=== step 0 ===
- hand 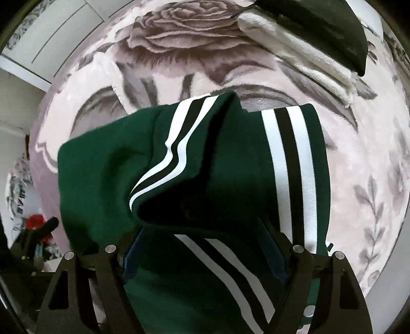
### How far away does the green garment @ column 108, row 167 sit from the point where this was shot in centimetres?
13.7 cm.

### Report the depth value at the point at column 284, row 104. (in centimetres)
22.1 cm.

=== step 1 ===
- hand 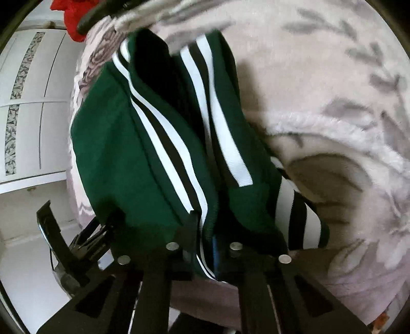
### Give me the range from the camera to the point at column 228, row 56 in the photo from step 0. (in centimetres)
24.3 cm.

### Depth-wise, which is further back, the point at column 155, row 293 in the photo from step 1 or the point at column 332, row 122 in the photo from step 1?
The point at column 332, row 122 in the photo from step 1.

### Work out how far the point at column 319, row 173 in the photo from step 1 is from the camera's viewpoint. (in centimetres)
15.6 cm.

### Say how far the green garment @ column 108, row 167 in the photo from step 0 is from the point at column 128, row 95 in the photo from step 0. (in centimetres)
20.7 cm.

